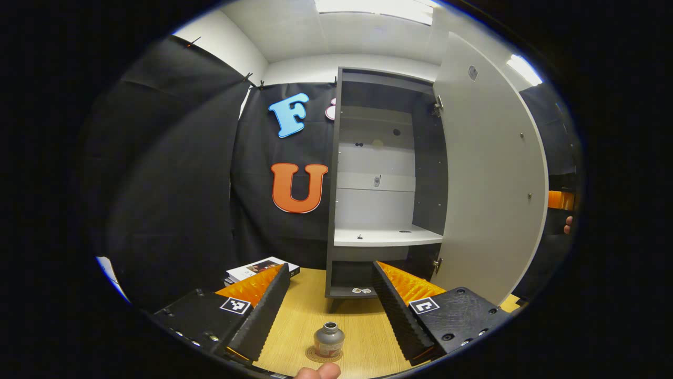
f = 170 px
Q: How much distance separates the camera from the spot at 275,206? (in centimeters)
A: 85.2
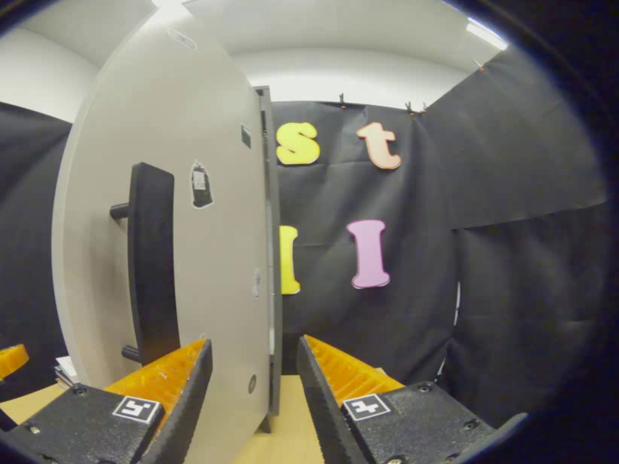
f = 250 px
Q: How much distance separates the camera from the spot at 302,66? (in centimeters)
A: 118.7
